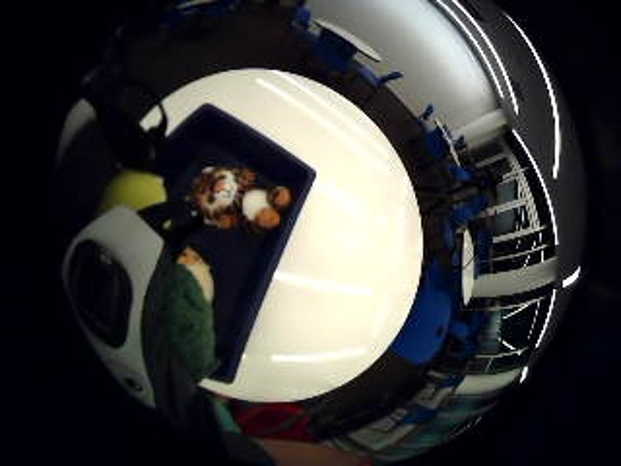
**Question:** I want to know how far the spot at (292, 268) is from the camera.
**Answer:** It's 11.1in away.

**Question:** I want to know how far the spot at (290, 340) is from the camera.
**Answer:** It's 10.1in away.

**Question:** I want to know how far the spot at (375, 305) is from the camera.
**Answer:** It's 14.5in away.

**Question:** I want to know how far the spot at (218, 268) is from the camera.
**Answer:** It's 7.5in away.

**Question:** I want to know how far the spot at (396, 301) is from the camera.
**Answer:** It's 16.1in away.

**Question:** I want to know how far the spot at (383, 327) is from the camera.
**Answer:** It's 14.6in away.

